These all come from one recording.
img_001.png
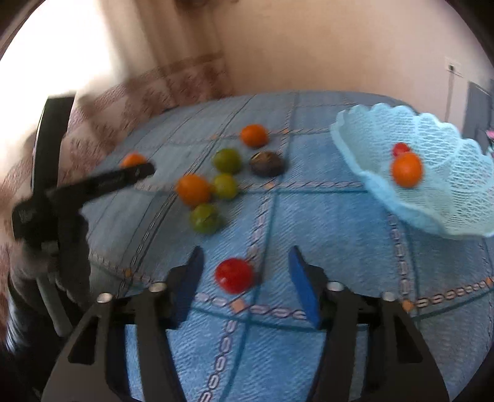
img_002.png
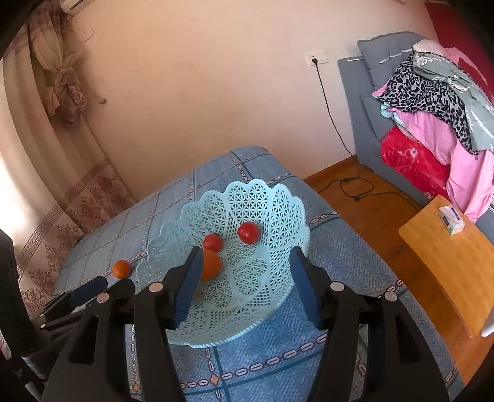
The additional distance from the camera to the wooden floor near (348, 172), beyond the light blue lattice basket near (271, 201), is 1.151 m.
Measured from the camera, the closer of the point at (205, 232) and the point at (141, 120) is the point at (205, 232).
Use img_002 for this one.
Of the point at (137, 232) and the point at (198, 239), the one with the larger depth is the point at (137, 232).
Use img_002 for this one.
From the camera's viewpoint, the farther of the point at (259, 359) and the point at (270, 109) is the point at (270, 109).
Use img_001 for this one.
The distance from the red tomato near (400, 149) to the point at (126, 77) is 0.816 m.
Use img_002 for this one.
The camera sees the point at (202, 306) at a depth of 0.193 m.
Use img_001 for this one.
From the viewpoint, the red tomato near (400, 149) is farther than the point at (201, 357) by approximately 0.062 m.
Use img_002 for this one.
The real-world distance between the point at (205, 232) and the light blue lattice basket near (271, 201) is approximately 0.112 m.
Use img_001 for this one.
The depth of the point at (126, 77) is 0.489 m.
